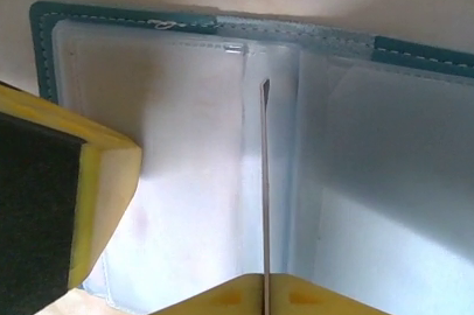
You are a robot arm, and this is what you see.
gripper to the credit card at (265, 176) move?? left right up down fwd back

Looks like 0.0 centimeters to the left, 0.5 centimeters up and 3.8 centimeters forward.

